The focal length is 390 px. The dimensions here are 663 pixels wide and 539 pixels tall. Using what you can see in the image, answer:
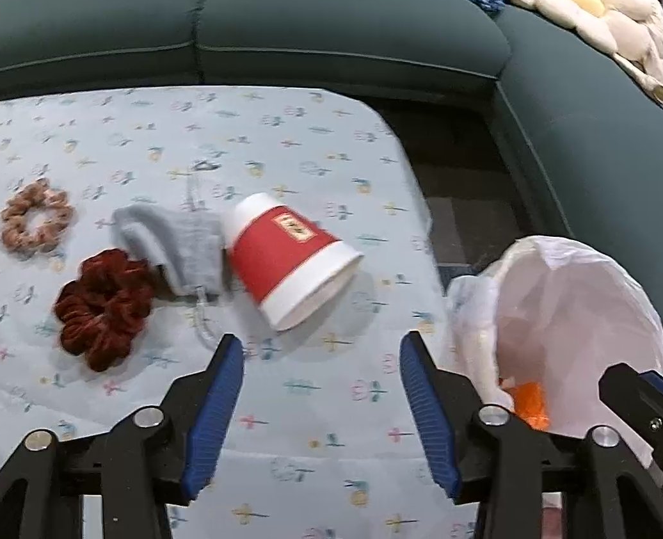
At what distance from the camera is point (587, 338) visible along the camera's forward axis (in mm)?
391

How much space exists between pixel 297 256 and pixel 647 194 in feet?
2.23

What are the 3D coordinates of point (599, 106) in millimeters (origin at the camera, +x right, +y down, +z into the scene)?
(579, -332, 645)

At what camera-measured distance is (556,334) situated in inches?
16.62

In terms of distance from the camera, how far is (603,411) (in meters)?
0.35

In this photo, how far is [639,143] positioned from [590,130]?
0.15 m

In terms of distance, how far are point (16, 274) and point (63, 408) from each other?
4.82 inches

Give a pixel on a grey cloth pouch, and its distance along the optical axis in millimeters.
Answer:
(174, 247), 270 millimeters

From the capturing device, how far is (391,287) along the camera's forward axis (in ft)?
1.01

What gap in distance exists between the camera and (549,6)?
0.85 metres

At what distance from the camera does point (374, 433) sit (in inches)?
9.82

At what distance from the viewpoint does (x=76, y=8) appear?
555 mm

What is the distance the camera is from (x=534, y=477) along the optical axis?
6.0cm

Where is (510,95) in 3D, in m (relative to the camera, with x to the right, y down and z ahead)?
(0.401, -0.378, 0.747)

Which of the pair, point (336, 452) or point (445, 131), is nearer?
point (336, 452)

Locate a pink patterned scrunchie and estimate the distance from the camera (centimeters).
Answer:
(35,219), 27.4 centimeters

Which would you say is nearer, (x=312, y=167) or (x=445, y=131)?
(x=312, y=167)

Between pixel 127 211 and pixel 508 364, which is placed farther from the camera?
pixel 508 364

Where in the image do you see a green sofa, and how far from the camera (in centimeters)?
(253, 13), 63.6 centimeters

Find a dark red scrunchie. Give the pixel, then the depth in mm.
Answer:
(103, 308), 239 mm

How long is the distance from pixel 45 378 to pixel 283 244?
0.20 metres
